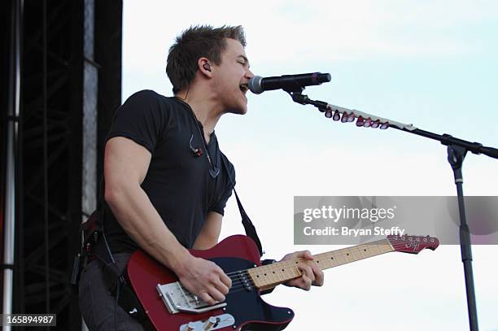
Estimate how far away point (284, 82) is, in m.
5.639
